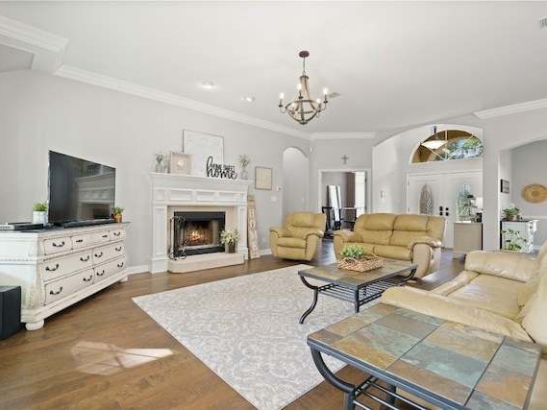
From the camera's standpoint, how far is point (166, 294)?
140 inches

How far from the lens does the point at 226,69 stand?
392 centimetres

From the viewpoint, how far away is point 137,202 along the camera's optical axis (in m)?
4.59

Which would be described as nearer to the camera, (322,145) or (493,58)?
(493,58)

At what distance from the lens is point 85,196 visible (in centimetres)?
339

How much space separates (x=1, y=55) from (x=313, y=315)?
435 cm

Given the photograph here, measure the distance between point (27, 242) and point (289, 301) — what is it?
2.64 m

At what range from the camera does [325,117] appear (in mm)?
6215

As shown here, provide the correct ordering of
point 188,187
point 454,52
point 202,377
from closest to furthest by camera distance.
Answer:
point 202,377 → point 454,52 → point 188,187

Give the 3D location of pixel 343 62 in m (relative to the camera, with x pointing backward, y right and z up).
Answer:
(-3.76, 0.89, 1.81)

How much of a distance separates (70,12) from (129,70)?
126 centimetres

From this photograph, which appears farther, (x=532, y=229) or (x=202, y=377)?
(x=532, y=229)

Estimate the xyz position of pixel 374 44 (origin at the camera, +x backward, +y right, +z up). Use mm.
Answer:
(-3334, 1133, 1809)

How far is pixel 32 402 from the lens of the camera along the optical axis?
160 cm

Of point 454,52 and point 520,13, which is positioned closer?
point 520,13

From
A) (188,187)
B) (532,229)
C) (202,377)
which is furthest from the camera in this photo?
(532,229)

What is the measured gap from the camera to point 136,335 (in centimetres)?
247

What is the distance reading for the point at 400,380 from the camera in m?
0.93

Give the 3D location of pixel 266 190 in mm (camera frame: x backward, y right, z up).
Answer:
(-6713, -164, 331)

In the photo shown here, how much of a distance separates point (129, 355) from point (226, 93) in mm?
3998

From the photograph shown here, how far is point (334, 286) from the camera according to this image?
10.3 ft

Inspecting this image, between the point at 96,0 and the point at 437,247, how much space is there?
16.4 feet

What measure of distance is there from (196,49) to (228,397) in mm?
3461
